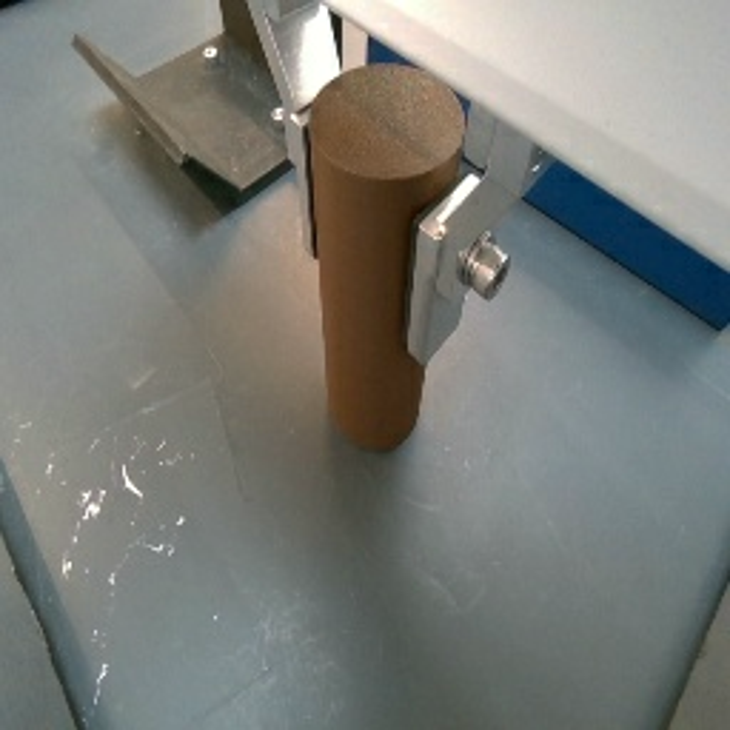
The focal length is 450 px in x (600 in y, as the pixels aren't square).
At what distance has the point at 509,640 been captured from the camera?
15.2 centimetres

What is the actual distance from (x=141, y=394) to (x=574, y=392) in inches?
7.51

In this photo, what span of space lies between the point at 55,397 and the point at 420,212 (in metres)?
0.172

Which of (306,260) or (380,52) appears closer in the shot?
(306,260)

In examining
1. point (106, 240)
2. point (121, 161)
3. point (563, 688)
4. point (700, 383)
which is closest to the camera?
point (563, 688)

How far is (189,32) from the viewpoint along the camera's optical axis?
13.06 inches

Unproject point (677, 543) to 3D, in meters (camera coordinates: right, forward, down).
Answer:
(0.122, 0.167, 0.051)

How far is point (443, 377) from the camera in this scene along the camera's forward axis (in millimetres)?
199

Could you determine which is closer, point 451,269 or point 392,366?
point 451,269

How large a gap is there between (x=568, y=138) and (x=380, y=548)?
0.414 ft

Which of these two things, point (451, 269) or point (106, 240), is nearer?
point (451, 269)

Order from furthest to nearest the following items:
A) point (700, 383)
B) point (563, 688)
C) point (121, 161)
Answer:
point (121, 161)
point (700, 383)
point (563, 688)

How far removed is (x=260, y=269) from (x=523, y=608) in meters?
0.164

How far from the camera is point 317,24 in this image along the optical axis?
127 millimetres

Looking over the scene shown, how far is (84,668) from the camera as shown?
0.482ft

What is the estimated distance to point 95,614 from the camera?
0.506ft

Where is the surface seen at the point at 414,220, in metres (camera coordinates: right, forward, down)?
(0.015, 0.114, -0.028)

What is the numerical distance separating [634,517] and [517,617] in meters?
0.058

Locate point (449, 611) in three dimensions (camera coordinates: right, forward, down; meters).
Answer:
(0.033, 0.156, 0.065)

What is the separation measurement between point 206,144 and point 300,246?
0.083 metres

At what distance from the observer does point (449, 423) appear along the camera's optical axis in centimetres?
18.9

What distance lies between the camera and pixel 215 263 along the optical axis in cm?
22.8

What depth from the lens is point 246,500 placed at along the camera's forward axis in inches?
6.81
